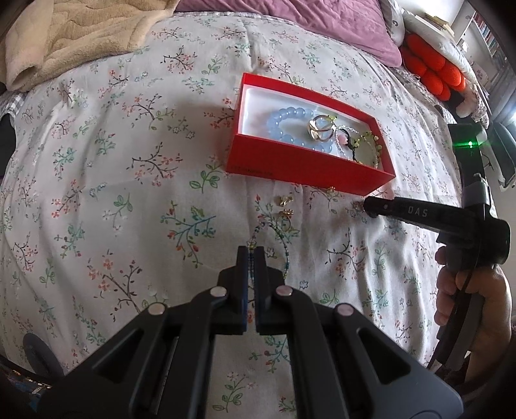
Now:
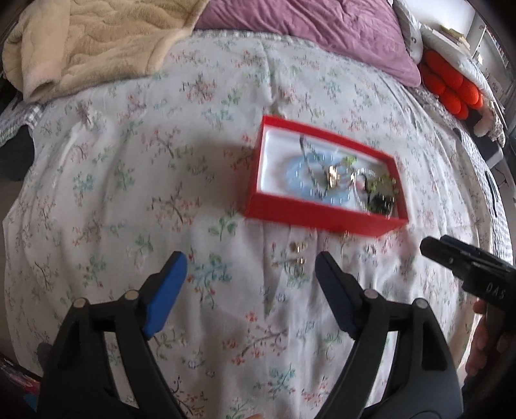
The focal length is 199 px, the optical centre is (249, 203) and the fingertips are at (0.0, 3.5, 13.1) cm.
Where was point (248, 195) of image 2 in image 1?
[229, 148]
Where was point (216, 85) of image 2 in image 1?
[197, 56]
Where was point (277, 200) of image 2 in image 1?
[260, 143]
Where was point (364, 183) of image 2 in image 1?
[347, 139]
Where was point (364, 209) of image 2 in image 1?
[349, 158]
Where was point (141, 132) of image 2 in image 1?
[122, 102]
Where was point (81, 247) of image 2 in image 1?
[60, 218]
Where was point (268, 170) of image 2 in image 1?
[249, 121]
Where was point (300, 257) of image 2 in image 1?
[287, 210]
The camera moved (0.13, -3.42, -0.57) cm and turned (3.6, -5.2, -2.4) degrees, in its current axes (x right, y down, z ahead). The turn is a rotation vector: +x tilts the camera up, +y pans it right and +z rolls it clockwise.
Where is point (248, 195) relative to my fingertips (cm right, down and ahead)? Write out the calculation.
In image 1: (229, 148)
Lens distortion: small
Corrected for the turn = (229, 148) rotated by (-3.6, 5.2, 2.4) degrees = (249, 161)
Disparity in y = 161 − 195 = -34 px
Pixels from centre = 161 − 203 = -42 px
Depth = (focal length × move down − pixels from centre × move ahead) / disparity = (199 × (-3.42) − (-42) × (-0.57)) / (-34) = (-680.58 − 23.94) / (-34) = -704.52 / (-34) = 20.7 cm
Right of the camera = (x − centre x) × depth / focal length = (248 − 249) × 20.7 / 199 = -0.1 cm
Down from the camera = (y − centre y) × depth / focal length = (195 − 203) × 20.7 / 199 = -0.8 cm
Offset = (right, down, depth) − fingertips = (-0.1, -0.8, 20.7) − (0.0, 3.5, 13.1) = (-0.1, -4.3, 7.6) cm
Is that point where the fingertips would close? no
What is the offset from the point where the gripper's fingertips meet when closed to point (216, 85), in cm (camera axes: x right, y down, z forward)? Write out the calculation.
In image 1: (197, 56)
Lens distortion: too large to triangulate
Estimated depth ≈ 26.6 cm
Right of the camera ≈ -5.1 cm
Down from the camera ≈ -18.2 cm
Offset = (right, down, depth) − fingertips = (-5.1, -18.2, 26.6) − (0.0, 3.5, 13.1) = (-5.1, -21.7, 13.5) cm
Is that point where the fingertips would close? no
